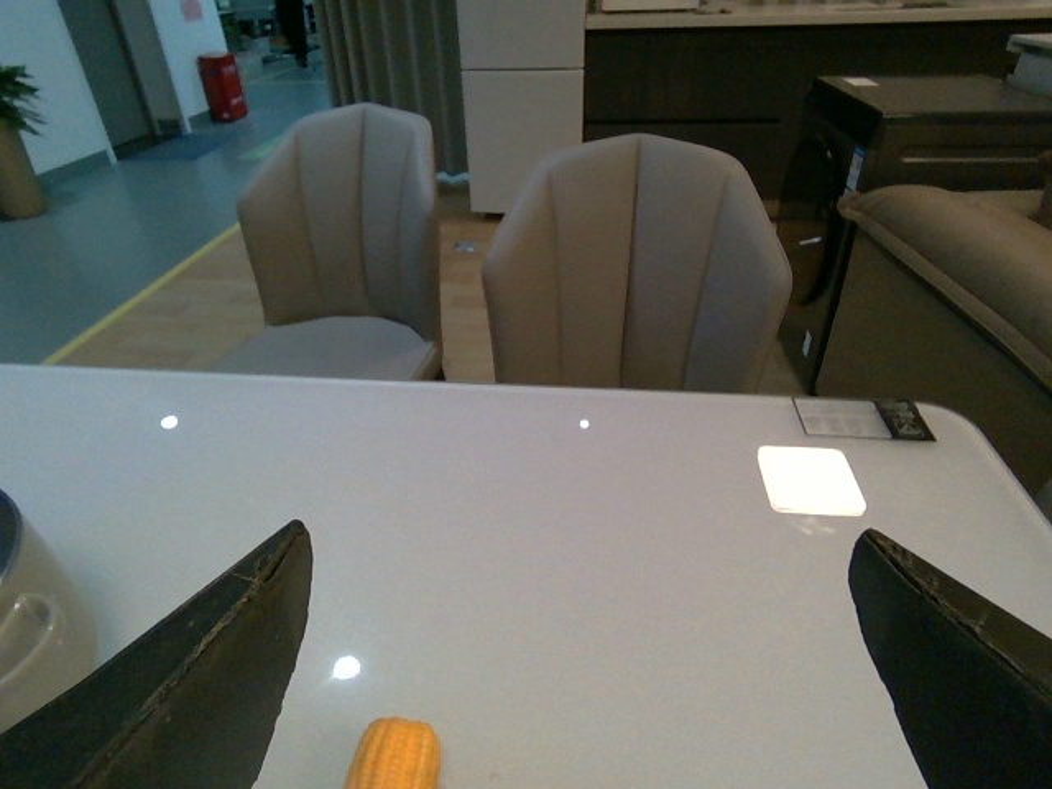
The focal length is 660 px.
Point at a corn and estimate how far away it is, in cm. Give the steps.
Pixel: (395, 756)
Edge pixels: (355, 752), (439, 752)
Size in the image = 439 - 355 = 84 px
Physical size ~ 4.9 cm
Depth = focal length * physical size / size in the image = 660 * 4.9 / 84 = 38.5 cm
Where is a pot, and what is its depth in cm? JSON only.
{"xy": [25, 640], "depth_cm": 37.7}
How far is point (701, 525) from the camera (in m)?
0.608
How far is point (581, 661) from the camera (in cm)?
48.5
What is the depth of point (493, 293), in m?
0.969
